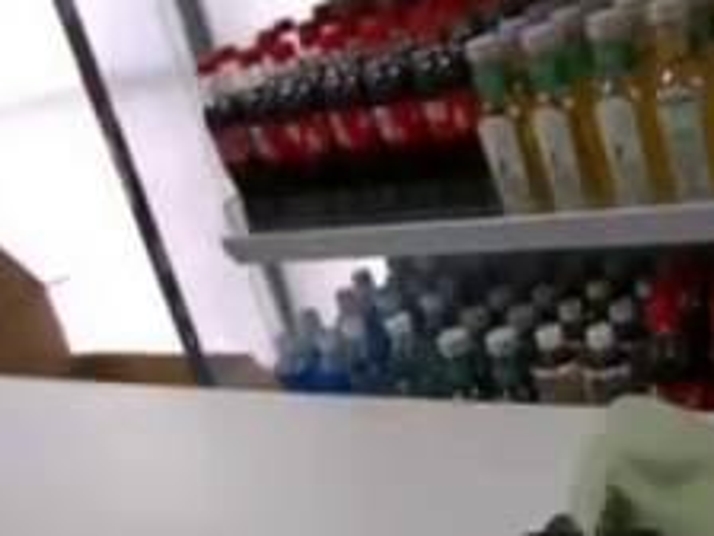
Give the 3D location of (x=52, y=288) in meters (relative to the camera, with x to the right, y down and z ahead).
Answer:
(-0.819, 0.062, 3.141)

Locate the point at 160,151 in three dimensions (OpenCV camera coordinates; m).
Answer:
(-0.436, -0.265, 2.591)

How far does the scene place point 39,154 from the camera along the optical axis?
2.913 meters

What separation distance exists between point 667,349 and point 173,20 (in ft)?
5.154

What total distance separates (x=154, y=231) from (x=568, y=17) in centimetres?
63.4

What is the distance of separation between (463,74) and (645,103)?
0.741ft

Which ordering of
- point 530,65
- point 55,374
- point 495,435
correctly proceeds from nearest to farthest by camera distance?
point 495,435 < point 530,65 < point 55,374

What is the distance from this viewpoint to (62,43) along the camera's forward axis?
2668 mm

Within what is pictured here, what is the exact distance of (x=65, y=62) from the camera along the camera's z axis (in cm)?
268.8

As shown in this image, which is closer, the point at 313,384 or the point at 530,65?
the point at 530,65

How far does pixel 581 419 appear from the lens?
20.00 inches

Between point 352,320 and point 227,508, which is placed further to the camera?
point 352,320

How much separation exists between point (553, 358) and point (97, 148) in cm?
181.2

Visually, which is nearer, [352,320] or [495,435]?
[495,435]

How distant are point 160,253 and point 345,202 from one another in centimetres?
27.3

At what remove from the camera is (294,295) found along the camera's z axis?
95.89 inches

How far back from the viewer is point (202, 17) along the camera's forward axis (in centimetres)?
231.0

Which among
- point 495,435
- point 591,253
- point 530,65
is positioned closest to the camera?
point 495,435

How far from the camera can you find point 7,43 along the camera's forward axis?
110.43 inches

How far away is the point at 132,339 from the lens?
3.002m

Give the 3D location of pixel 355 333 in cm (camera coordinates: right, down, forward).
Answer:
(0.3, 9.0, 146.7)

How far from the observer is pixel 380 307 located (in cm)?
146.0

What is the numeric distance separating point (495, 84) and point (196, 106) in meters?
1.371
